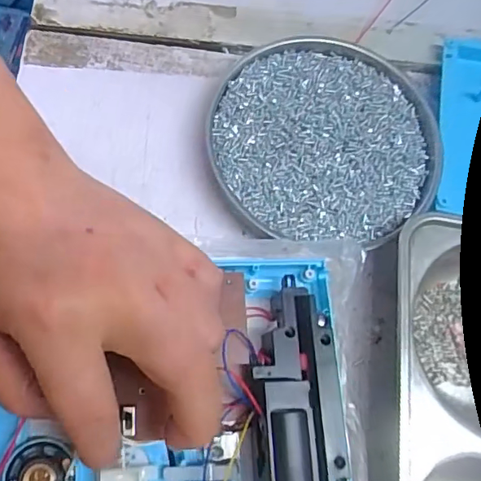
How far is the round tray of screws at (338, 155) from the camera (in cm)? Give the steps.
Endpoints: (205, 142), (441, 142)
Physical size ≈ 14.1 cm
Size in the image = 441 - 205 = 236 px
Focal length ≈ 500 px
Depth = focal length × physical size / size in the image = 500 × 14.1 / 236 = 29.9 cm
